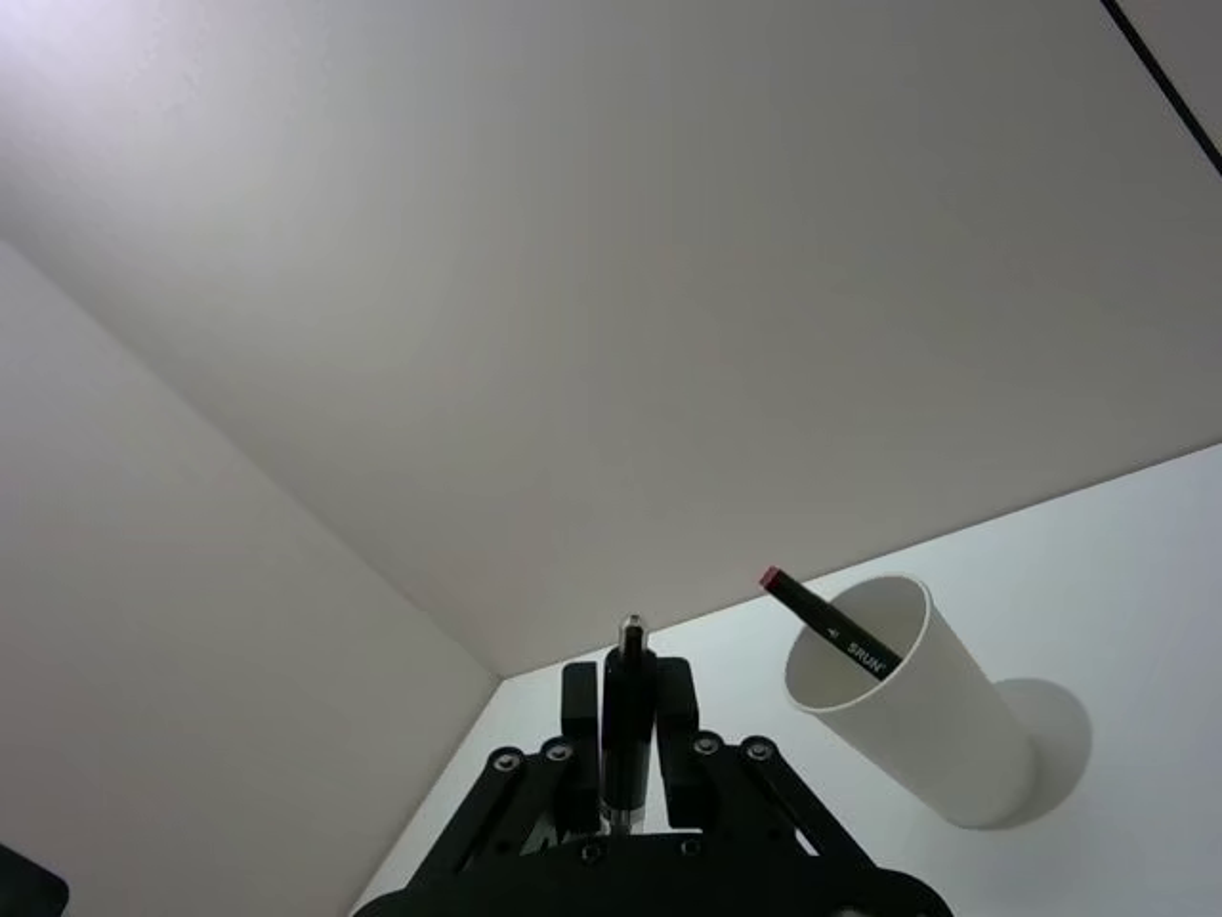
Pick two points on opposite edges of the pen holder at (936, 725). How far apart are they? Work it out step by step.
Physical span: about 7.1 cm
Edge pixels: (869, 759), (971, 656)
Span in pixels = sqrt((971 - 869)^2 + (759 - 656)^2) = 145 px
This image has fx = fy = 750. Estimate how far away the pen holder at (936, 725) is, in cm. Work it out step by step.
Depth = focal length * physical span / span in pixels = 750 * 7.1 / 145 = 36.7 cm
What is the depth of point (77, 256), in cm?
85.5
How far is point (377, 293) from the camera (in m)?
0.68
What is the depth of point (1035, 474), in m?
0.52
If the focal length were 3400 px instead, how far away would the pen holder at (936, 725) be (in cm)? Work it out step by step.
Depth = focal length * physical span / span in pixels = 3400 * 7.1 / 145 = 166.5 cm
